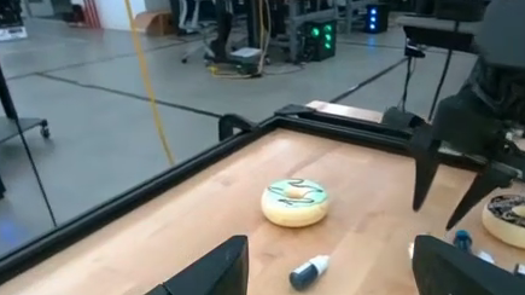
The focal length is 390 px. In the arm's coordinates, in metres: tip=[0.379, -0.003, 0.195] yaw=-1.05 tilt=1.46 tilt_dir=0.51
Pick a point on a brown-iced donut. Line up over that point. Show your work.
Brown-iced donut: pixel (523, 220)
Where the gripper would land: below the image
Offset right in the image ~ 0.244 m
Offset up in the image ~ 0.269 m
Image right, in the arm's axes = (cos(yaw), sin(yaw)) = (cos(-1.05), sin(-1.05)) = (0.498, -0.867)
Image up, in the arm's axes = (-sin(yaw), cos(yaw)) = (0.867, 0.498)
Move = offset right * image right + offset up * image up = 0.244 * (0.498, -0.867) + 0.269 * (0.867, 0.498) = (0.355, -0.078) m
Goal = tip + move = (0.379, -0.003) + (0.355, -0.078) = (0.734, -0.081) m
Length of the move = sqrt(0.355**2 + (-0.078)**2) = 0.363 m
Lined up before the move (within 0.02 m)? 0.363 >= 0.02, so no
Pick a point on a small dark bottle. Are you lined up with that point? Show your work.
Small dark bottle: pixel (308, 272)
Where the gripper would land: below the image
Offset right in the image ~ 0.010 m
Offset up in the image ~ 0.206 m
Image right, in the arm's axes = (cos(yaw), sin(yaw)) = (cos(-1.05), sin(-1.05)) = (0.498, -0.867)
Image up, in the arm's axes = (-sin(yaw), cos(yaw)) = (0.867, 0.498)
Move = offset right * image right + offset up * image up = 0.010 * (0.498, -0.867) + 0.206 * (0.867, 0.498) = (0.184, 0.094) m
Goal = tip + move = (0.379, -0.003) + (0.184, 0.094) = (0.563, 0.091) m
Length of the move = sqrt(0.184**2 + 0.094**2) = 0.207 m
Lined up (within 0.02 m)? 0.207 >= 0.02, so no
